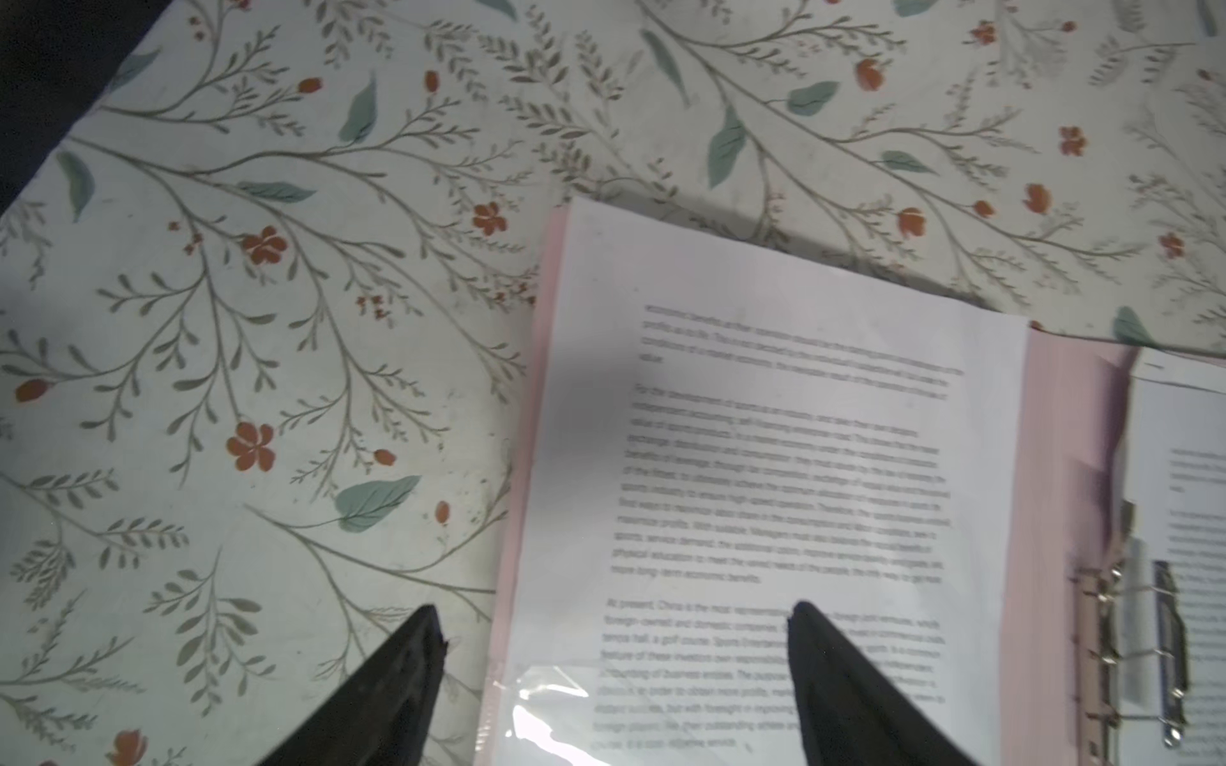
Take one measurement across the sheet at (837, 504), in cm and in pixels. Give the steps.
Real span ≈ 21.4 cm
Edge pixels: (529, 483), (1011, 517)
Apparent span = √((1011 - 529)² + (517 - 483)²) = 483 px
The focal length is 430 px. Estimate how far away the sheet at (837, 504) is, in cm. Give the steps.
Distance from the camera = focal length · real span / apparent span = 430 · 21.4 / 483 = 19.1 cm
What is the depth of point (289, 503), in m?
0.167
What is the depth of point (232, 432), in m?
0.168
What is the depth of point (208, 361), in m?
0.169
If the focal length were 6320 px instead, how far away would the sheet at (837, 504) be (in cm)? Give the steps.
Distance from the camera = focal length · real span / apparent span = 6320 · 21.4 / 483 = 280.0 cm
